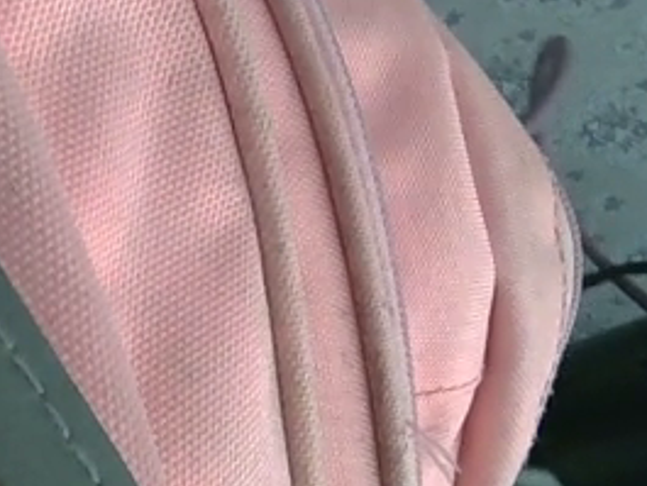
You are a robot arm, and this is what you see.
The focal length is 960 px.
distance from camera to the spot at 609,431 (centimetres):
25.9
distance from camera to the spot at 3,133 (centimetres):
8.5
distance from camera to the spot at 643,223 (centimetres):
79.1
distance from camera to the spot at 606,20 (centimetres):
72.1
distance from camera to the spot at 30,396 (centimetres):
6.9
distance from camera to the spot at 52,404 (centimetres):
7.0
